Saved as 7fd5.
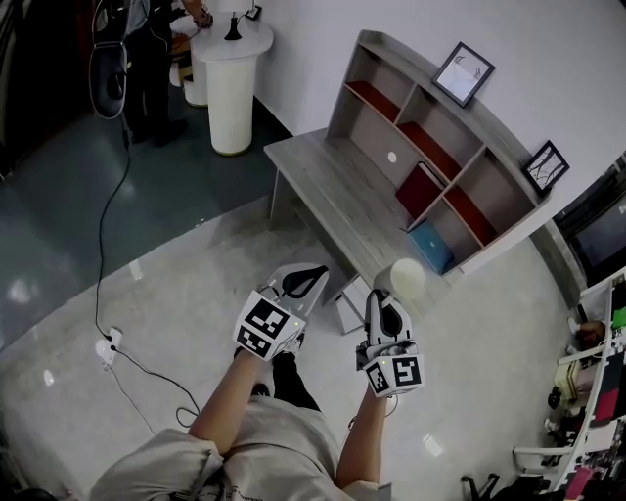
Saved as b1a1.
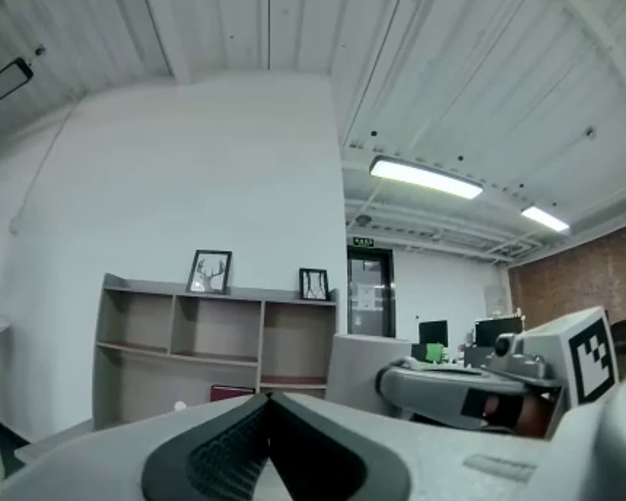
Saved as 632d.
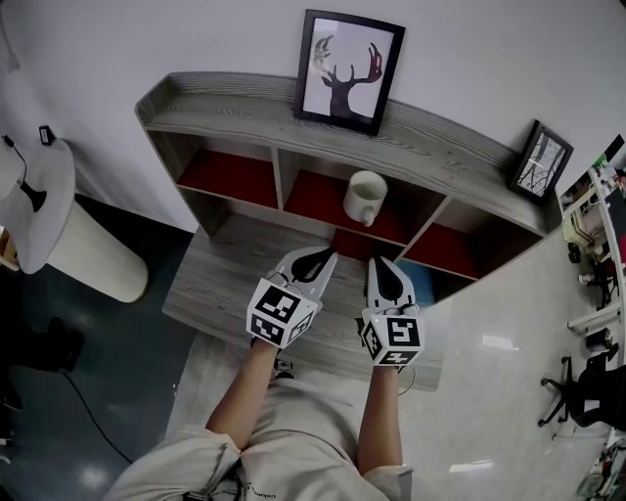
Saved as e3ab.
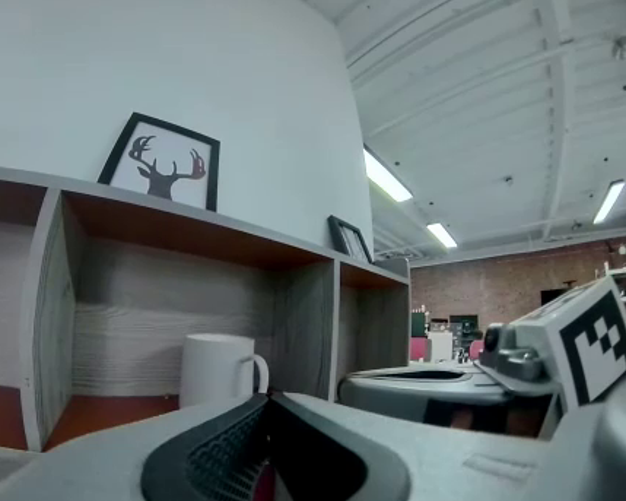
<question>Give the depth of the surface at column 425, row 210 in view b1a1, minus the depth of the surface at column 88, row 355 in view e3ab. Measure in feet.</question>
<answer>9.5</answer>
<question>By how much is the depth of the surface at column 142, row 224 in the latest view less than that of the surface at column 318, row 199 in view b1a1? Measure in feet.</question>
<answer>2.8</answer>
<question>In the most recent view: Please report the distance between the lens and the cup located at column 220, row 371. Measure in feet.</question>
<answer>0.6</answer>
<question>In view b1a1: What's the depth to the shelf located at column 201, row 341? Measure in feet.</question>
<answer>2.3</answer>
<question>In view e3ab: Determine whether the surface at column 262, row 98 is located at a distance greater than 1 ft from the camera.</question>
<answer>yes</answer>
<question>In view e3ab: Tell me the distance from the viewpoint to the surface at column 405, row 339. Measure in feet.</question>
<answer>1.4</answer>
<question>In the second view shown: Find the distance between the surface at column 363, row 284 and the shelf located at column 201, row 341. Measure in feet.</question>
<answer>11.1</answer>
